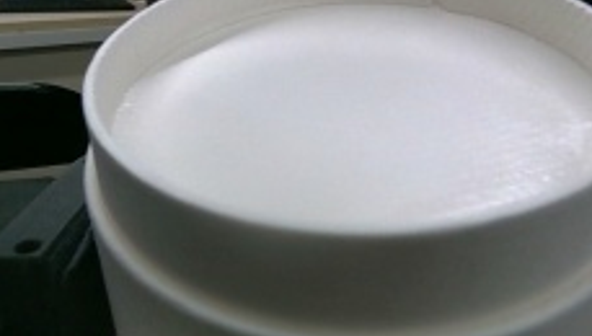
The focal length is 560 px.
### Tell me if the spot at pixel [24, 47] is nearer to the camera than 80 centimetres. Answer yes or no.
No

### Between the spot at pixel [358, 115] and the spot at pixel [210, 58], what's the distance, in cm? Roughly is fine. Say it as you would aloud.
Three centimetres

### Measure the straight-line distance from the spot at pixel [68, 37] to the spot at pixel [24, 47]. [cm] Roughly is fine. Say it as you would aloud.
Twelve centimetres

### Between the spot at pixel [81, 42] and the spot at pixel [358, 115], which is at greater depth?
The spot at pixel [81, 42]

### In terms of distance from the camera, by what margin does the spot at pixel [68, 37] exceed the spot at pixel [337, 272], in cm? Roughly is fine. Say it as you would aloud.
One hundred forty-two centimetres

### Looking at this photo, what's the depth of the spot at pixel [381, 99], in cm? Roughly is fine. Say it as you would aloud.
Eight centimetres

